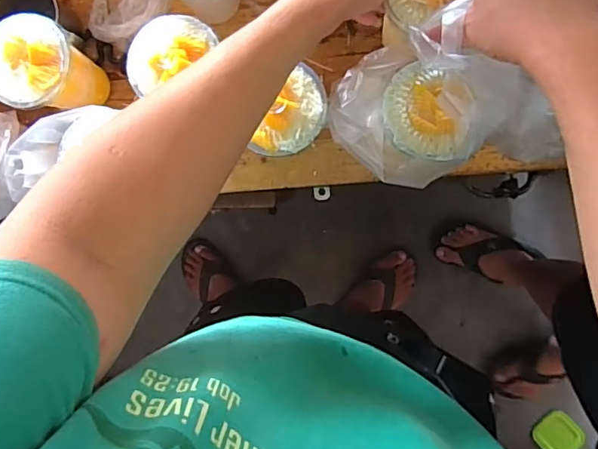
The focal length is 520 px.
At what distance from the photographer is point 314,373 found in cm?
39.9

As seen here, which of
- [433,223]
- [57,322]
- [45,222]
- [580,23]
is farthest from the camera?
[433,223]

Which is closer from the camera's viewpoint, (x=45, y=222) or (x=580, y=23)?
(x=45, y=222)

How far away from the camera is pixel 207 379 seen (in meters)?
0.317

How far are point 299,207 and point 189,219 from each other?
1.087 metres

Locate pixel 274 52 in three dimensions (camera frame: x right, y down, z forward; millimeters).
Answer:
(-18, -121, 352)

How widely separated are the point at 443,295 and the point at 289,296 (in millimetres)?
659

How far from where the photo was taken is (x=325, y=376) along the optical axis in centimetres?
40.4

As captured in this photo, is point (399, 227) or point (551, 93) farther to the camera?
point (399, 227)

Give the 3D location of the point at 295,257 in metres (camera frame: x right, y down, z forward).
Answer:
(-0.016, 0.082, 1.466)

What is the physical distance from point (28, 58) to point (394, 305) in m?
1.167

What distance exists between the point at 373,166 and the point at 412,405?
19.3 cm

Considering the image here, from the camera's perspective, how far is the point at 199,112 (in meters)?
0.322

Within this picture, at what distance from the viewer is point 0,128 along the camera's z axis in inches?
18.36

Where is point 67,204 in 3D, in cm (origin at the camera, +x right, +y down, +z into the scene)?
(-13.2, -1.2, 28.8)

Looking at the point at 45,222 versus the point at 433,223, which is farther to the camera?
the point at 433,223

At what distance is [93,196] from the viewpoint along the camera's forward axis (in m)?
0.291

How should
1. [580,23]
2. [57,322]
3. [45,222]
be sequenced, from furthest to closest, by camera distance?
[580,23] → [45,222] → [57,322]

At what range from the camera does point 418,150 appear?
0.452m

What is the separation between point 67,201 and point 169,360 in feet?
0.383

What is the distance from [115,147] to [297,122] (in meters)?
0.188

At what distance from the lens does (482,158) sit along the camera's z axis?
60.3cm

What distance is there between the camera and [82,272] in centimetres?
28.7
